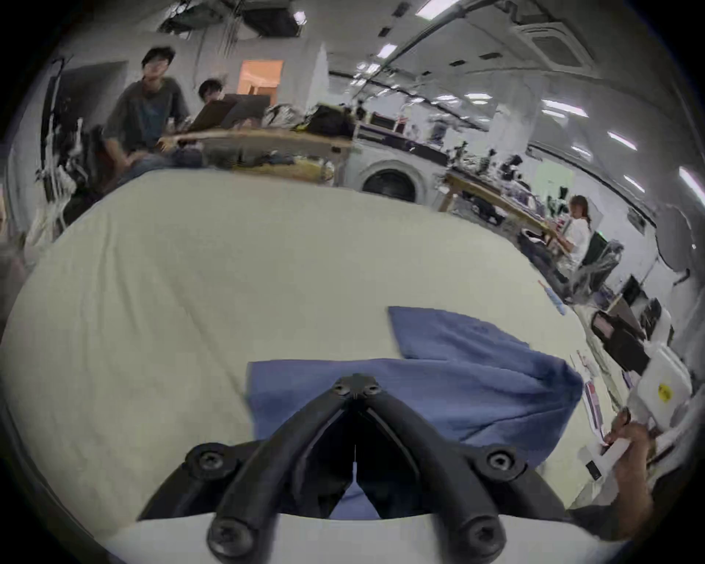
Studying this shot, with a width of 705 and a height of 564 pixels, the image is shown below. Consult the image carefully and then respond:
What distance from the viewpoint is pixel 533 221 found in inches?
50.45

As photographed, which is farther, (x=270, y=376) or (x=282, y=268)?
(x=282, y=268)

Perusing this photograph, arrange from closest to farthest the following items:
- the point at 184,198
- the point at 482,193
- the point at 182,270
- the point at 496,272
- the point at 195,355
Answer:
the point at 195,355
the point at 182,270
the point at 184,198
the point at 496,272
the point at 482,193

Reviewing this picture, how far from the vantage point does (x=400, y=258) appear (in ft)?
1.602

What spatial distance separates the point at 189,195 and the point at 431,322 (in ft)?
2.498

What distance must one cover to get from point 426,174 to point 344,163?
0.484 metres

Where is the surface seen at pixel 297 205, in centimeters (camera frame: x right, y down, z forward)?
(-16.5, -23.3, 58.5)

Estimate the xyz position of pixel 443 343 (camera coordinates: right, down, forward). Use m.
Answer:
(0.145, 0.097, 0.307)

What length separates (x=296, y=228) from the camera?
47.7 cm

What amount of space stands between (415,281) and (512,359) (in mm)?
260

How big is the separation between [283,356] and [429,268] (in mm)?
392

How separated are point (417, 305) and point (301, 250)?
254 millimetres

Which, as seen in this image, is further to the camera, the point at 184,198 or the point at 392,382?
the point at 184,198

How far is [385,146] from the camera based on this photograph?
37.43 inches

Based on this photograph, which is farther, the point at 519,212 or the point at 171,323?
the point at 519,212

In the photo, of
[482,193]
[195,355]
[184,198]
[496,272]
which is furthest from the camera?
[482,193]

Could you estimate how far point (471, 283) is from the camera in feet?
1.615

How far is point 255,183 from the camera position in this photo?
0.673m

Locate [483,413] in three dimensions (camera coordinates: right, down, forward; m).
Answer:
(0.177, 0.177, 0.211)

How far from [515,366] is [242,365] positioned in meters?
0.445

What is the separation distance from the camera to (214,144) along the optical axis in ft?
2.784

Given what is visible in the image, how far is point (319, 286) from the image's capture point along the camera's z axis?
35.3 centimetres

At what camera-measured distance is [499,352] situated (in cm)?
31.2
